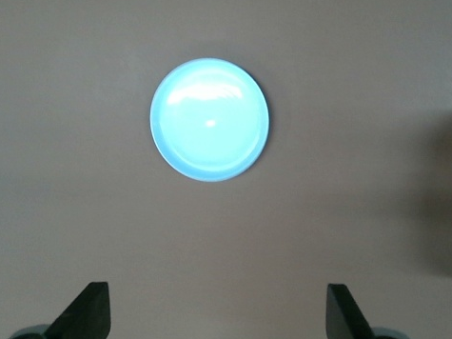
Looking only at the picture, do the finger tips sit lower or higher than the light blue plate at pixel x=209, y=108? The finger tips are lower in the picture.
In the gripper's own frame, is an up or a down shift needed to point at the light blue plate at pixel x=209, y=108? You'd move up.
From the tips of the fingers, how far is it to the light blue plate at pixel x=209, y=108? It's 43.7 centimetres.
